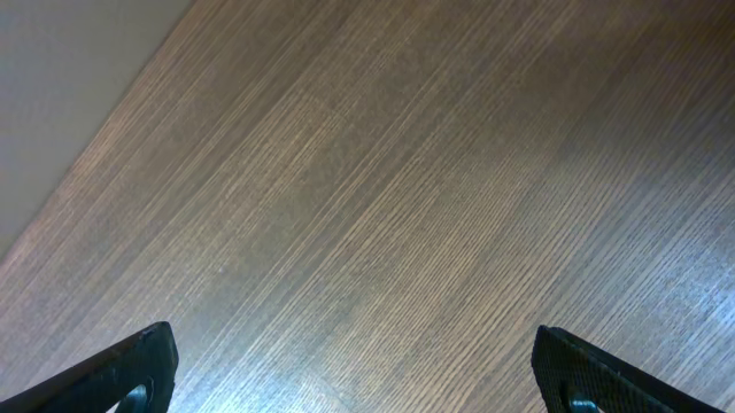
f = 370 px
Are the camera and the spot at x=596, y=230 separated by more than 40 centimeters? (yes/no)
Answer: No.
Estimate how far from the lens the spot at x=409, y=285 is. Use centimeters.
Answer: 27.5 centimeters.
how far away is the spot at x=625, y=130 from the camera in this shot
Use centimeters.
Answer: 26.6 centimeters.
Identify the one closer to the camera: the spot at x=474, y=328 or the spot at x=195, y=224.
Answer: The spot at x=474, y=328.
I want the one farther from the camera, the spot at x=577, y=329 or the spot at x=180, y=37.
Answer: The spot at x=180, y=37.
